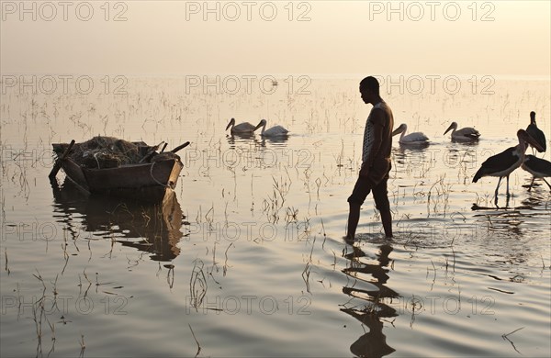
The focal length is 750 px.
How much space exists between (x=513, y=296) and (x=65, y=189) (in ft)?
30.7

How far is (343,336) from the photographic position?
6254 mm

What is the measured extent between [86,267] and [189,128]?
1745 centimetres

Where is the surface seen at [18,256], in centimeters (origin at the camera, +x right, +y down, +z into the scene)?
(-308, 93, 897)

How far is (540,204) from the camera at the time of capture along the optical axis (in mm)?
12680

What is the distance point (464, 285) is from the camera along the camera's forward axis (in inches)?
301

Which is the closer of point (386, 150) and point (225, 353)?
point (225, 353)

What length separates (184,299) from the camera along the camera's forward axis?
726cm

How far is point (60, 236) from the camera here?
33.1ft

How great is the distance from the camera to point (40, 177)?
605 inches

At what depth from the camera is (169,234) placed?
10234 millimetres

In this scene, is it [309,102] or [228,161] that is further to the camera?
[309,102]

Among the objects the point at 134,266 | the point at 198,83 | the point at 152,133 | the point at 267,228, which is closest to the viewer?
the point at 134,266

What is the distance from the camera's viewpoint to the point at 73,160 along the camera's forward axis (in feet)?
47.2

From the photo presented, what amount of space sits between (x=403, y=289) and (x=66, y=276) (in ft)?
11.8

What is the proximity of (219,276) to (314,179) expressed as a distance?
738cm

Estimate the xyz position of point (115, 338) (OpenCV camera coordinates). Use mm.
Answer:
(-1336, 1329, 6238)

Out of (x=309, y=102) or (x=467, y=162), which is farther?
(x=309, y=102)

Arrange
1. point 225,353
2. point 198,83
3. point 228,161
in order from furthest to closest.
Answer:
1. point 198,83
2. point 228,161
3. point 225,353

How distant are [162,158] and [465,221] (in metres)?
5.39

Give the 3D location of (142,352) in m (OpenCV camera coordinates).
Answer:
(-1.05, 1.38, 5.95)

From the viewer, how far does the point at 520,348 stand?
595cm

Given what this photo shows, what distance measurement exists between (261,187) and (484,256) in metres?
6.02
